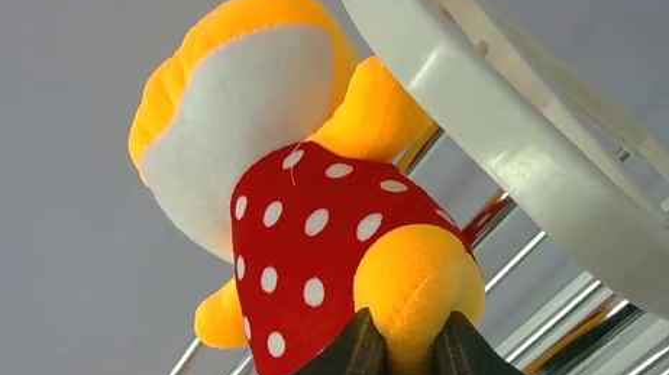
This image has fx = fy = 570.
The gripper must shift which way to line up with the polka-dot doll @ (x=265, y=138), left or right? Left for the polka-dot doll @ (x=265, y=138).
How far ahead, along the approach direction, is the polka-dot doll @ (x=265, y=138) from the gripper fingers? 72 millimeters ahead.
